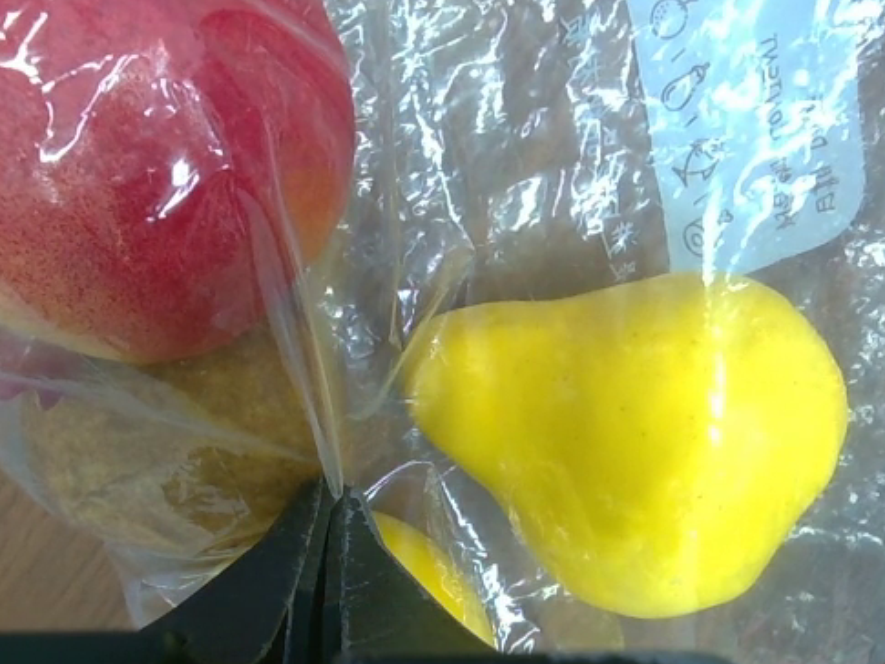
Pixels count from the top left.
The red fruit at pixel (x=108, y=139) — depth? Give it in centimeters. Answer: 11.1
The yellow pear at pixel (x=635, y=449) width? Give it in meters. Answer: 0.080
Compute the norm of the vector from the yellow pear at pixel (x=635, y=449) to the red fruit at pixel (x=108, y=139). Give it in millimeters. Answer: 108
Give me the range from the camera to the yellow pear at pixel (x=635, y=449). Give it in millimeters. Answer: 136
